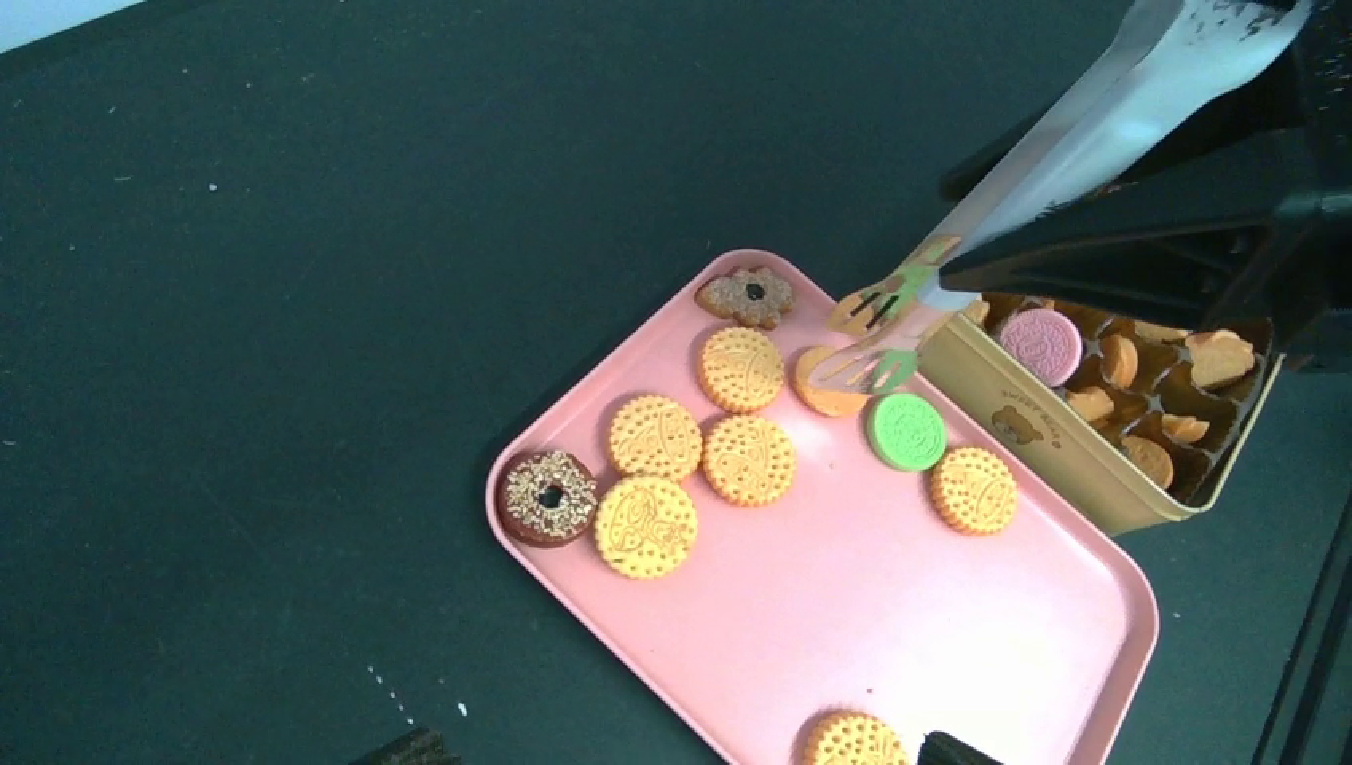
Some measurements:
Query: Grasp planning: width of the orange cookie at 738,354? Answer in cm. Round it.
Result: 5
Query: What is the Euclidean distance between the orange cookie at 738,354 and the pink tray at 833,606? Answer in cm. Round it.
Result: 13
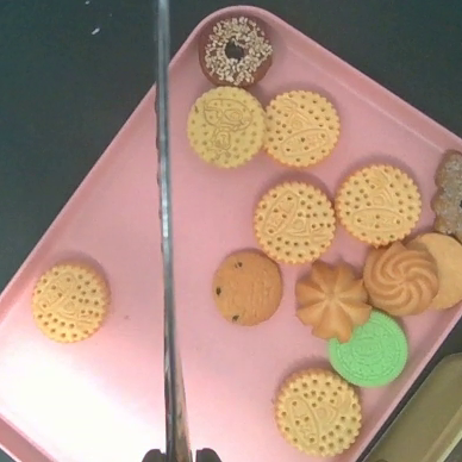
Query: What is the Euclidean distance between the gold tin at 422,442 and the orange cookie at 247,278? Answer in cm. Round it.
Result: 12
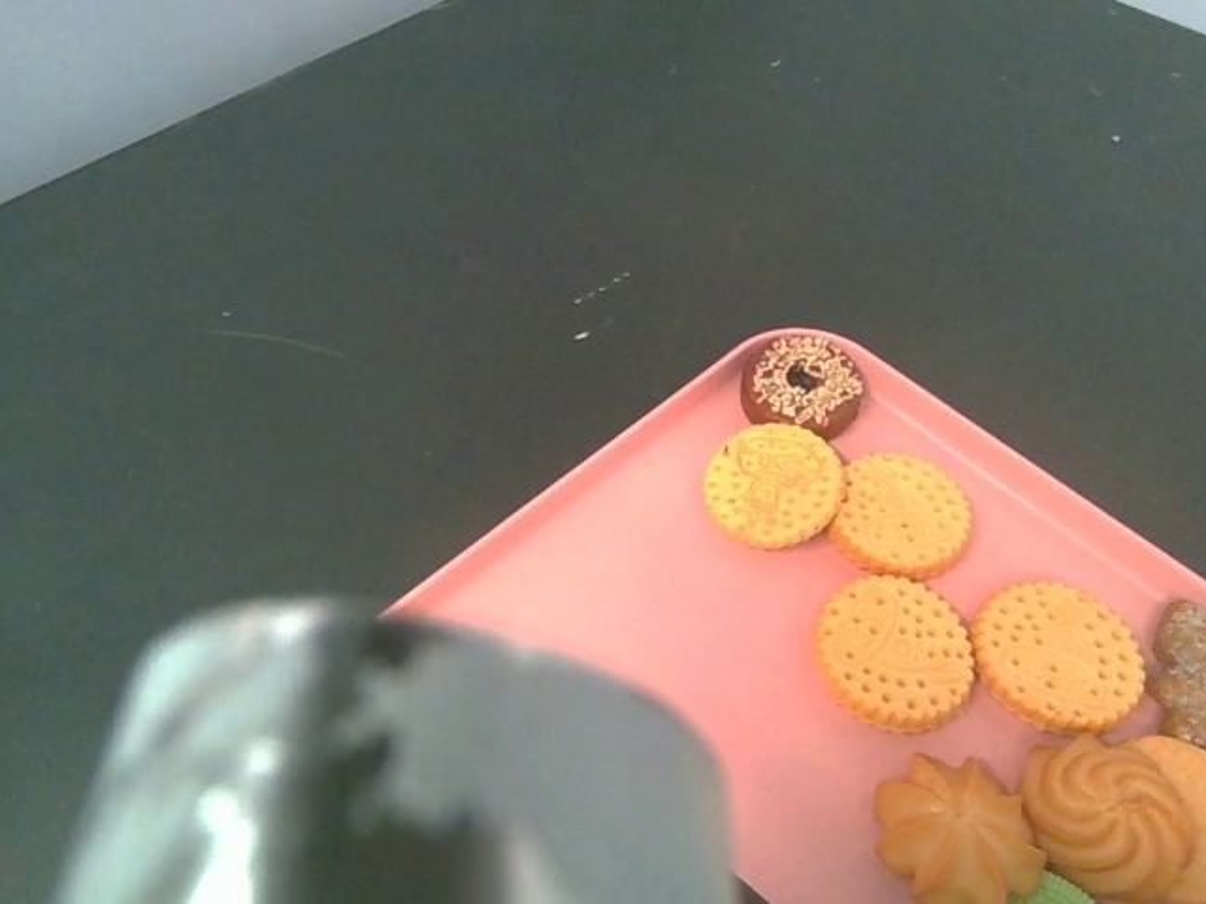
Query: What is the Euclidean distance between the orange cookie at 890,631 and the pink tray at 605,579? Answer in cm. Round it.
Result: 9
